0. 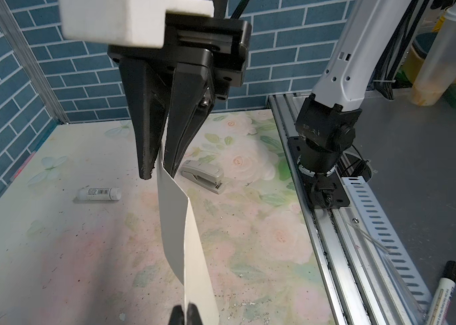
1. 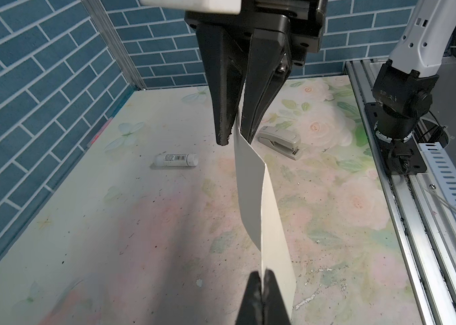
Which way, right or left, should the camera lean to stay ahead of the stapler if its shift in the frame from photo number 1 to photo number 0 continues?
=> left
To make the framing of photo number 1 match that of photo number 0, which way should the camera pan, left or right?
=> right
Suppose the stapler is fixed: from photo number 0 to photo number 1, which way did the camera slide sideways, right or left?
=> left
